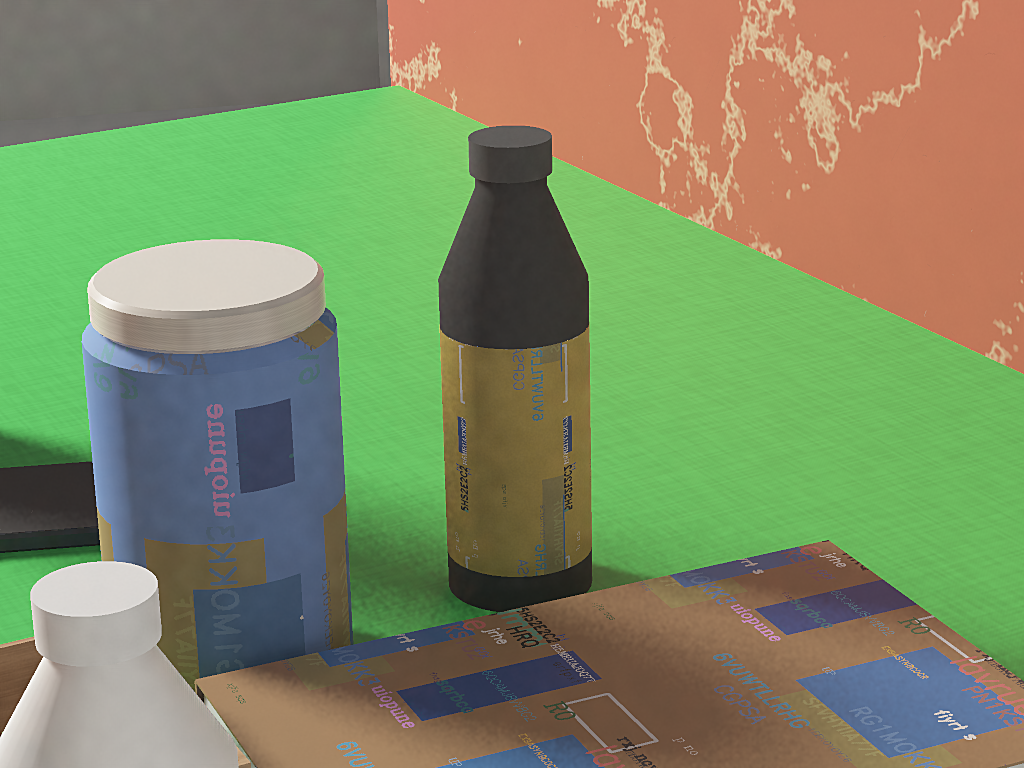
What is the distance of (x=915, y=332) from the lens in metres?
1.193

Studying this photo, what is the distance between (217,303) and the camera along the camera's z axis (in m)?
0.803

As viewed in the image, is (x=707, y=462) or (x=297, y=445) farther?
(x=707, y=462)

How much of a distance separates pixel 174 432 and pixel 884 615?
9.87 inches

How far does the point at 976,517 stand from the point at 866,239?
26.7 cm

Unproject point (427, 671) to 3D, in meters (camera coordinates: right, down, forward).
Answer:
(-0.028, 0.095, 0.818)

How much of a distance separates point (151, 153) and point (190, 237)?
178mm

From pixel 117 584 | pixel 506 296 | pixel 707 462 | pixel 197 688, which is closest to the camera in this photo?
pixel 117 584

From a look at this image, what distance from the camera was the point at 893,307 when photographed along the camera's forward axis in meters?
1.217

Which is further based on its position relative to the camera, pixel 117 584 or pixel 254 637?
pixel 254 637

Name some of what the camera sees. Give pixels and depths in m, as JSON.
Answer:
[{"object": "bottle", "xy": [515, 384], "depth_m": 0.887}]

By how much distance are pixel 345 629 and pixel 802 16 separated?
1.646 ft

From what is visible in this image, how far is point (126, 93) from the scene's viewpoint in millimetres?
2261

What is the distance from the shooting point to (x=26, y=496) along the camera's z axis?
1.010 m

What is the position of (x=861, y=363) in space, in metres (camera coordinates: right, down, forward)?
(0.164, -0.010, 1.155)

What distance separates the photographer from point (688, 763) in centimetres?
75.8

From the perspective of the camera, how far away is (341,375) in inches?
45.51

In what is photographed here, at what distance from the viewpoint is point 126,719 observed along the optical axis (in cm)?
58.0
